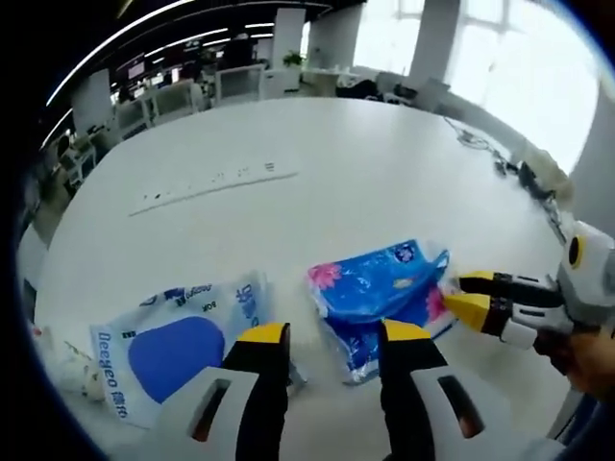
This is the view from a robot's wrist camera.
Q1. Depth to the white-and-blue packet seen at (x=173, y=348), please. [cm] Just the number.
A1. 11.2

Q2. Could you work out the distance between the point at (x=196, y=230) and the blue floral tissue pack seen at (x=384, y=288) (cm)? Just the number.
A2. 21.8

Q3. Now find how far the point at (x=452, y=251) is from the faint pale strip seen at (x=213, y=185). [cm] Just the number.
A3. 34.7

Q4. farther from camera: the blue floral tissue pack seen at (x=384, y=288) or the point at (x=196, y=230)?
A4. point at (x=196, y=230)

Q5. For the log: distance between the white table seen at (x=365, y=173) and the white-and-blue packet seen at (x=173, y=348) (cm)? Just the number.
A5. 34.0

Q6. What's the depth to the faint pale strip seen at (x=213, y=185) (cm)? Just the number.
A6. 26.5

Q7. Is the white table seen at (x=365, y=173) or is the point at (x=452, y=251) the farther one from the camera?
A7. white table seen at (x=365, y=173)

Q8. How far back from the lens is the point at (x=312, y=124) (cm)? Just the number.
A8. 45.6

